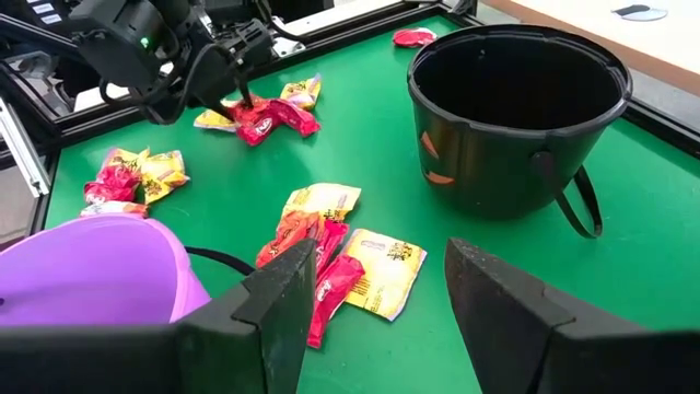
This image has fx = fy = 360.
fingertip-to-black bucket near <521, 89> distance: 35.6 cm.
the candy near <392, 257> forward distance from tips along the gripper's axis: 20.5 cm.
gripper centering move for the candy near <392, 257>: Right 3.1 cm and down 12.2 cm.
